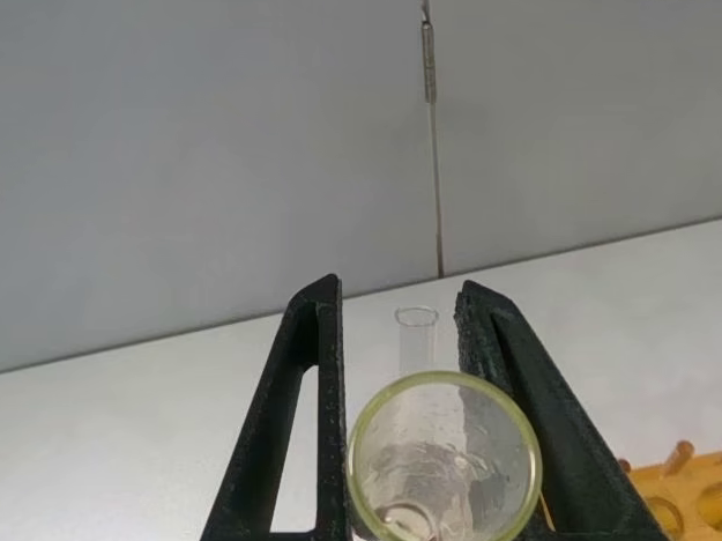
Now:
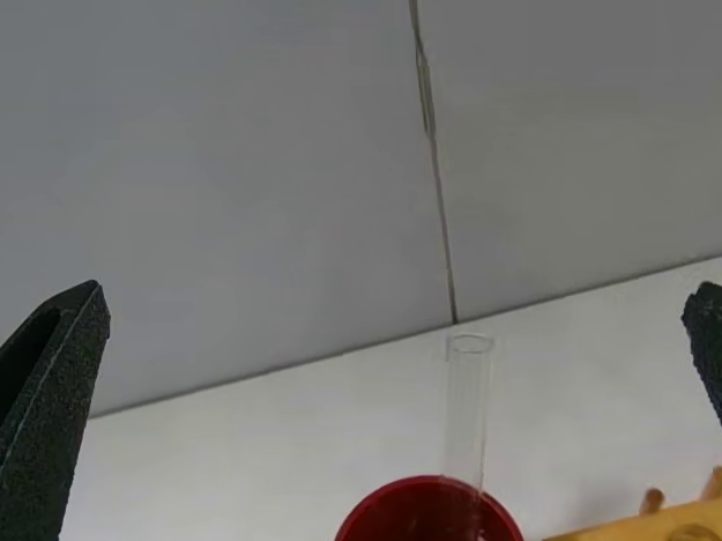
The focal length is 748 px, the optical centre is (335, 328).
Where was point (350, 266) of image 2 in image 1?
[343, 222]
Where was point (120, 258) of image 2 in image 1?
[115, 209]
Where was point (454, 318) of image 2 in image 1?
[440, 272]
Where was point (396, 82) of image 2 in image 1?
[399, 50]
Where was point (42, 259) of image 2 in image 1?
[36, 208]
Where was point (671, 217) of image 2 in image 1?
[660, 185]
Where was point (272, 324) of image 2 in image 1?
[263, 273]
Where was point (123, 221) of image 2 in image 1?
[118, 174]
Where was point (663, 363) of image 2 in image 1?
[640, 327]
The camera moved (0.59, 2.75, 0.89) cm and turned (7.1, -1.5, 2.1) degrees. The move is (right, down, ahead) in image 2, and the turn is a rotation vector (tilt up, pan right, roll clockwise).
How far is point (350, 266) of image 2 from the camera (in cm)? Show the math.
Match in image 1: (343, 222)
Lens distortion: small
Corrected for the turn = (343, 222) rotated by (-7.1, 1.5, -2.1) degrees = (360, 315)
Parallax in y = 315 − 266 = 49 px
Pixels from centre = 315 − 328 = -13 px
Depth = (focal length × move down − pixels from centre × move ahead) / parallax = (748 × 2.75 − (-13) × 0.89) / 49 = (2057 − (-11.57)) / 49 = 2068.57 / 49 = 42.2 cm
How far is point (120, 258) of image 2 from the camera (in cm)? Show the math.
Match in image 1: (115, 209)
Lens distortion: small
Corrected for the turn = (115, 209) rotated by (-7.1, 1.5, -2.1) degrees = (136, 311)
Parallax in y = 311 − 258 = 53 px
Pixels from centre = 311 − 328 = -17 px
Depth = (focal length × move down − pixels from centre × move ahead) / parallax = (748 × 2.75 − (-17) × 0.89) / 53 = (2057 − (-15.13)) / 53 = 2072.13 / 53 = 39.1 cm
